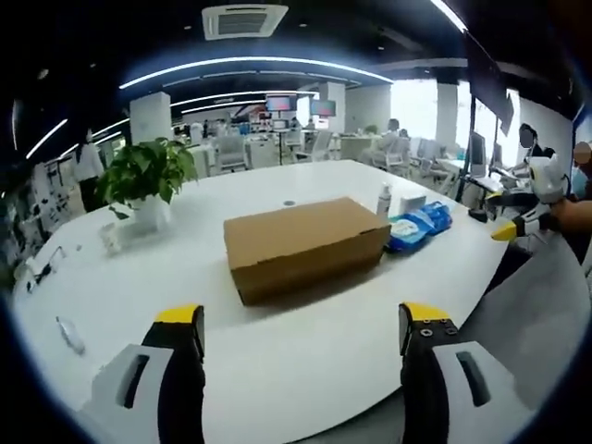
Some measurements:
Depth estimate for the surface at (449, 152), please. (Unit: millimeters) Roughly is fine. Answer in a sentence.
Seen from the camera, the surface at (449, 152) lies at a depth of 3143 mm.
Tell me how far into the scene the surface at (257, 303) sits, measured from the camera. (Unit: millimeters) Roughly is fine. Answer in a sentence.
The estimated depth of the surface at (257, 303) from the camera is 305 mm.
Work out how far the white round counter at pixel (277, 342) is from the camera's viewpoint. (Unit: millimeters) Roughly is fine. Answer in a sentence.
From the lens, the white round counter at pixel (277, 342) is about 240 mm away.
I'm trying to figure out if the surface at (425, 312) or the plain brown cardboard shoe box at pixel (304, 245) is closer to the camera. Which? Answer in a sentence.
Comparing the surface at (425, 312) and the plain brown cardboard shoe box at pixel (304, 245), the smaller distance from the camera belongs to the surface at (425, 312).
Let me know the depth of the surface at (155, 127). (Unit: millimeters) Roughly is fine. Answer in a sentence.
By my estimate, the surface at (155, 127) is 3611 mm from the camera.
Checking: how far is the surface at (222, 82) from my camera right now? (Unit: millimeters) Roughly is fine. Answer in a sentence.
From where the picture was taken, the surface at (222, 82) is about 4360 mm away.
